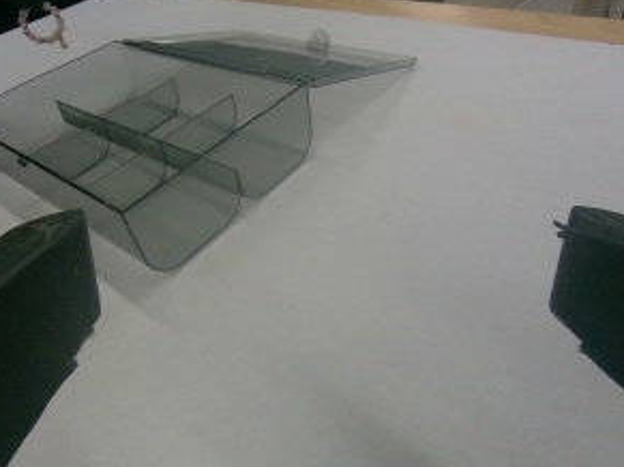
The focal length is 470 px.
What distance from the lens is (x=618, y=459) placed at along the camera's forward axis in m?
0.140

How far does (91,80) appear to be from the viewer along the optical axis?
0.328 meters

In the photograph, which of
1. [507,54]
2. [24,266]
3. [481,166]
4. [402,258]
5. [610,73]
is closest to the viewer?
[24,266]

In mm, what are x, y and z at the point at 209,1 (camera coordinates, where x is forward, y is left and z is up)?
(533, 120, 271)

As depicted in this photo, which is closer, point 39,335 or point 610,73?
point 39,335

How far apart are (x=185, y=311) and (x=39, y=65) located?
1.261ft

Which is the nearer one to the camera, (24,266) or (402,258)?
(24,266)

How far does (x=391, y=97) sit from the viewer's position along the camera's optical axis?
12.36 inches

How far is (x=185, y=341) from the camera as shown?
7.38 inches

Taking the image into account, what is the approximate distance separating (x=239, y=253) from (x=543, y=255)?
5.25 inches

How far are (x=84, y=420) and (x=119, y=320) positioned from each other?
1.77 inches

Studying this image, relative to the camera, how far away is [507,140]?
0.862ft

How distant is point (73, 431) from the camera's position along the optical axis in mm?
164

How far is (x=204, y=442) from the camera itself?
156 millimetres

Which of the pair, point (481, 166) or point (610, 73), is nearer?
point (481, 166)

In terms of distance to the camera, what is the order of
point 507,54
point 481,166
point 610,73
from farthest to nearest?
point 507,54 > point 610,73 > point 481,166

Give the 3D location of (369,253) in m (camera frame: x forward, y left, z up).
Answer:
(0.212, -0.026, -0.009)

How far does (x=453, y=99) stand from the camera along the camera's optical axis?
11.91 inches

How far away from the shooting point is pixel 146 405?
0.552 feet

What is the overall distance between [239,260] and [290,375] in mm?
67

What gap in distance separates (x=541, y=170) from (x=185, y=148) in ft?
0.636

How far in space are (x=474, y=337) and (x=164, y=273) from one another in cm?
13.8

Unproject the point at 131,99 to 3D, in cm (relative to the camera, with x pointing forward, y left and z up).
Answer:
(35.6, 14.1, 10.5)
